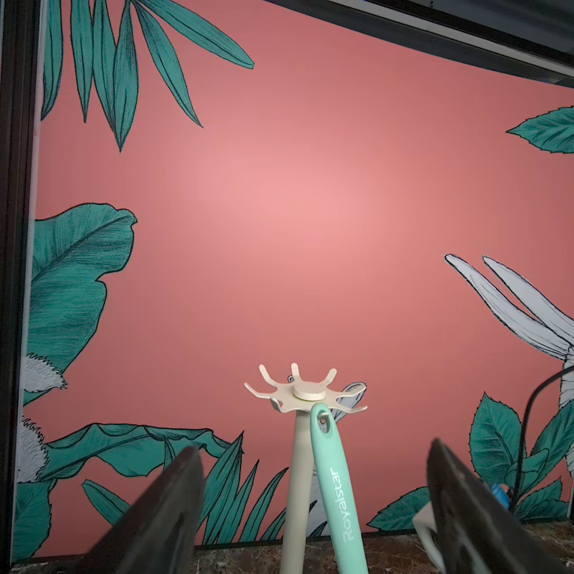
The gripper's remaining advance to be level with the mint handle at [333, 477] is 60 mm.
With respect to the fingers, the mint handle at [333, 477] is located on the right.
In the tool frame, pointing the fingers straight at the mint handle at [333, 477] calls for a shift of 13 mm right and 100 mm down.
